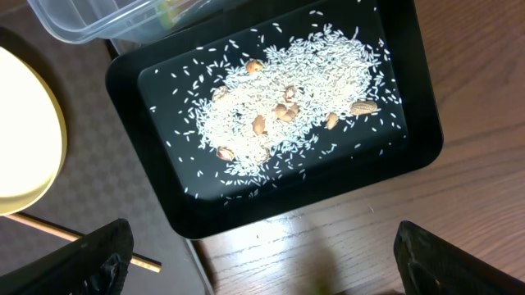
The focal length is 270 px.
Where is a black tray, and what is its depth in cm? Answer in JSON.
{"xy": [399, 148], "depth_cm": 28.4}
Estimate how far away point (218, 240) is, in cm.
31.3
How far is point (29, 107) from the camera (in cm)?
27.8
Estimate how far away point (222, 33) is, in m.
0.26
